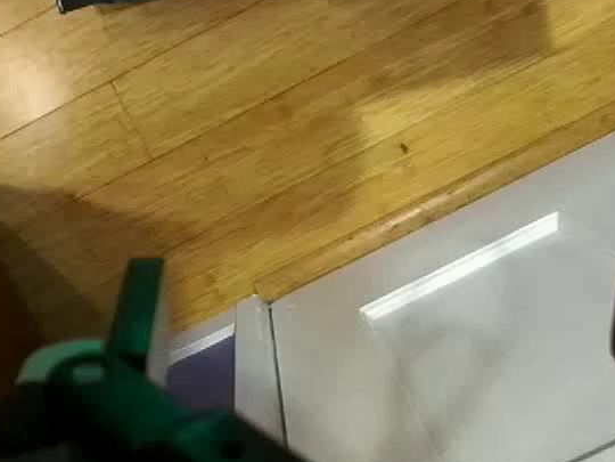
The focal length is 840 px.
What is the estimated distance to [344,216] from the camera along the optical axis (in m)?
1.441

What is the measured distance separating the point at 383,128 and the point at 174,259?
0.420 m

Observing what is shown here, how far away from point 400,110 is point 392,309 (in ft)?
1.324

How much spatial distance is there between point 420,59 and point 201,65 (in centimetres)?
36.3

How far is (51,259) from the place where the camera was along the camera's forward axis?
4.663 feet

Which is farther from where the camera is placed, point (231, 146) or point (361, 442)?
point (231, 146)

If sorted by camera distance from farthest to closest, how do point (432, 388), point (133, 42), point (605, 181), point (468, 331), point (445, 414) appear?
1. point (133, 42)
2. point (605, 181)
3. point (468, 331)
4. point (432, 388)
5. point (445, 414)

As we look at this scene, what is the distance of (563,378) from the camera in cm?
76.0

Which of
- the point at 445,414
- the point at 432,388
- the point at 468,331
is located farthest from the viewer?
the point at 468,331

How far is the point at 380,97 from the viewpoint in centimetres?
139.9

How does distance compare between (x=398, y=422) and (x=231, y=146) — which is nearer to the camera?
(x=398, y=422)

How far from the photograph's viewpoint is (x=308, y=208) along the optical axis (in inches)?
56.43

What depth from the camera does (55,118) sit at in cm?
136.5

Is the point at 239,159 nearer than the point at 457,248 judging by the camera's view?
No

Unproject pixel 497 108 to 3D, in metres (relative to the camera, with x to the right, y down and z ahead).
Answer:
(0.313, -0.204, 1.419)

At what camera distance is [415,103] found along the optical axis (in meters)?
1.405

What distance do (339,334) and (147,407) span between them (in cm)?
104.4

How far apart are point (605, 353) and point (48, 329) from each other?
0.990 meters

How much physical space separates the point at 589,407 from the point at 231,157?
83.2 cm

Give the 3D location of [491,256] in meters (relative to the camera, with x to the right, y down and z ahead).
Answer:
(0.245, 0.033, 1.156)

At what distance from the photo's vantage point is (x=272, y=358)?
1186 millimetres

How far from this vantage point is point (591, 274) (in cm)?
94.8

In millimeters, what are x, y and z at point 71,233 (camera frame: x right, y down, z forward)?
(-409, 4, 1413)
